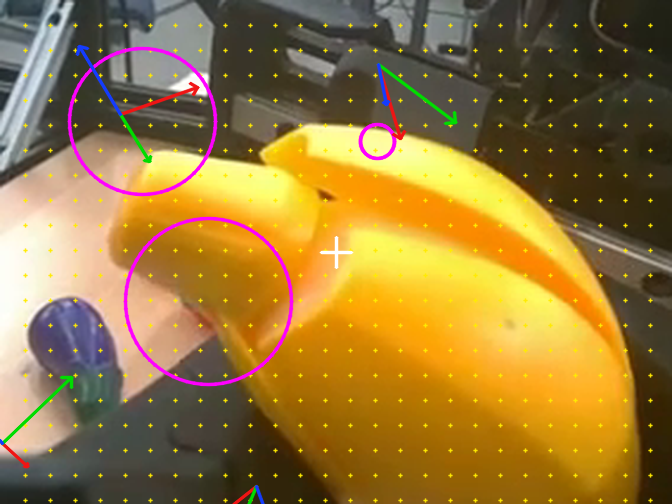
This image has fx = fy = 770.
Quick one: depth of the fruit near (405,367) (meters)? about 0.067 meters
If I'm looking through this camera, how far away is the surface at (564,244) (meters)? about 0.079 meters
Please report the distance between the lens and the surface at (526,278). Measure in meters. about 0.074 meters
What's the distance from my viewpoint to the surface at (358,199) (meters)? about 0.075 meters
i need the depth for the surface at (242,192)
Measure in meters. about 0.068 meters
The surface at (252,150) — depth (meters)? about 0.172 meters
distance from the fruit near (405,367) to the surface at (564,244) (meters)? about 0.024 meters
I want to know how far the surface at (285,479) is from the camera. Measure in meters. about 0.080 meters
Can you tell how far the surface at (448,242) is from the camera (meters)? about 0.073 meters
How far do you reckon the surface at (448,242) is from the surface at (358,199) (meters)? about 0.010 meters
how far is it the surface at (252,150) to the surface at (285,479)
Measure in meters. about 0.104 meters
